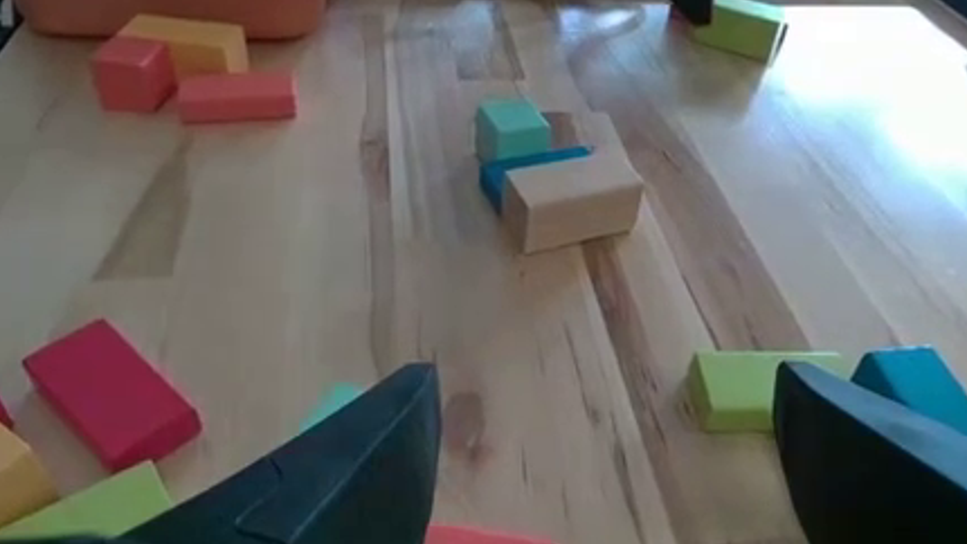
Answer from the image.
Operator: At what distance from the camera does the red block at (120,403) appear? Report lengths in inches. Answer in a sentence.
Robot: Seen from the camera, the red block at (120,403) lies at a depth of 9.6 inches.
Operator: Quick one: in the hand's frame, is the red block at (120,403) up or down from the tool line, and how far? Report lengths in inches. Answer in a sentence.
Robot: In the eye-in-hand camera, the up/down gap between the gripper's aim and the red block at (120,403) is 2.9 inches down.
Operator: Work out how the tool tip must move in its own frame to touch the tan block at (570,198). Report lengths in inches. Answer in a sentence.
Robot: In the end effector's own frame, reaching the tan block at (570,198) takes a move of 0.1 inches left, 1.3 inches down and 8.9 inches forward.
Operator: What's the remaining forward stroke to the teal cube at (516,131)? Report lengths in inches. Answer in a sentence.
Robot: Along the tool axis, the teal cube at (516,131) sits beyond the tool tip by 10.7 inches.
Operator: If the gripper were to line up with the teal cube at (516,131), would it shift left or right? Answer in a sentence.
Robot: Relative to the gripper, the teal cube at (516,131) is on the left.
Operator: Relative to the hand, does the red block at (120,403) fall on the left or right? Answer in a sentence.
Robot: From the hand's current position, the red block at (120,403) is to the left.
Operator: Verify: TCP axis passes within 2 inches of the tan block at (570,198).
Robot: Yes
